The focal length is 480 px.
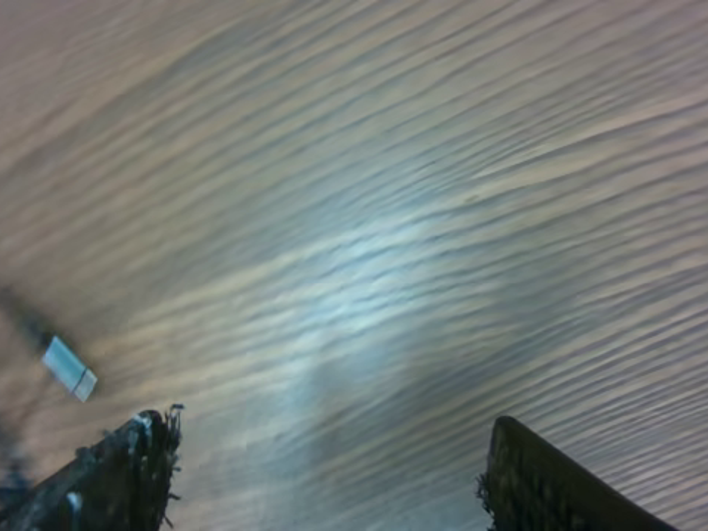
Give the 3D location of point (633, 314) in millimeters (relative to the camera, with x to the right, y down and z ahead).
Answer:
(114, 20, 199)

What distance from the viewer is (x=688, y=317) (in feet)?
0.647

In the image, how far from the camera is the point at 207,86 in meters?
0.232

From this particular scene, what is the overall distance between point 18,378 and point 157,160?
12.3cm

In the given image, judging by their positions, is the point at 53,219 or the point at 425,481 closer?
the point at 425,481

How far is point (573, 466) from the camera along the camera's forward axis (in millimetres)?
73

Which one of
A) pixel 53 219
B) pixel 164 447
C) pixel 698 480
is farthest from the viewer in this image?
pixel 53 219

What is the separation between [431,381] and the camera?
203mm

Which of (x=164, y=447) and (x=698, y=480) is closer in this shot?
(x=164, y=447)

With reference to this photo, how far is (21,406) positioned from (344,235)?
171 millimetres

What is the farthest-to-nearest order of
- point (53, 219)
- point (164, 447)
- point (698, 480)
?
1. point (53, 219)
2. point (698, 480)
3. point (164, 447)

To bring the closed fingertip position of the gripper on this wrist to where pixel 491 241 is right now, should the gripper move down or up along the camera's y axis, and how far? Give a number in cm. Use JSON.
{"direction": "up", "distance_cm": 4.5}

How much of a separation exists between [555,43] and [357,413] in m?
0.187

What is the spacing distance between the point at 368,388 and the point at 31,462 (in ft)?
0.521

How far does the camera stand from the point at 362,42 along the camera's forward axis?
0.228 m

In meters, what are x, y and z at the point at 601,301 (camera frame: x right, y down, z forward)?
(0.102, 0.015, 0.201)

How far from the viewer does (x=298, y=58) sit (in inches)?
9.05

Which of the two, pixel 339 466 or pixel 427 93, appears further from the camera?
pixel 427 93

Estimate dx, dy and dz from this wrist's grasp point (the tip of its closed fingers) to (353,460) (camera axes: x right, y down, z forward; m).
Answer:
(0.003, 0.048, 0.106)

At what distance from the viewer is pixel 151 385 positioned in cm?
21.3

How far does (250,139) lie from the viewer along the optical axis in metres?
0.226

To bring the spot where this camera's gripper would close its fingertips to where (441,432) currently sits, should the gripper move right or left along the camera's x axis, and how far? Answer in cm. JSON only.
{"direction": "right", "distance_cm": 4.0}

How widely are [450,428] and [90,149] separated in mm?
215

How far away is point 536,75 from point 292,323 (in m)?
0.156

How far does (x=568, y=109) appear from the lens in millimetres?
214

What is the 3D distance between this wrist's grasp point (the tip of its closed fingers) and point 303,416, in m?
0.116

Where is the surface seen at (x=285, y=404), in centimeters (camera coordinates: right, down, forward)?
(-3.0, 6.0, 20.7)
